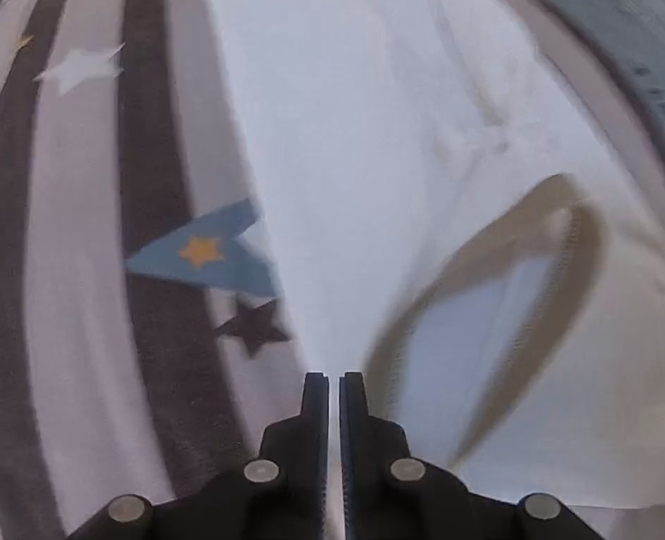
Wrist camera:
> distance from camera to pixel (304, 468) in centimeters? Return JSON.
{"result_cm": 7.9}
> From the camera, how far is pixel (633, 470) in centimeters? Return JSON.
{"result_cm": 17.8}
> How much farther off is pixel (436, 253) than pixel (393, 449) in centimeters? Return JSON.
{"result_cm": 13.0}
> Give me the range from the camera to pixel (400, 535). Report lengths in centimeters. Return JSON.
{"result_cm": 6.4}
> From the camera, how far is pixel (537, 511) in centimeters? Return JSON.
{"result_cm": 6.1}
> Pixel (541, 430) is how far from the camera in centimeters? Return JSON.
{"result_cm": 19.0}
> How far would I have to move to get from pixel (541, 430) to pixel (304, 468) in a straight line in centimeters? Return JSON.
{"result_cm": 16.2}
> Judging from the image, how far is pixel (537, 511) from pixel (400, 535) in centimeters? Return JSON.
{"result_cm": 2.4}
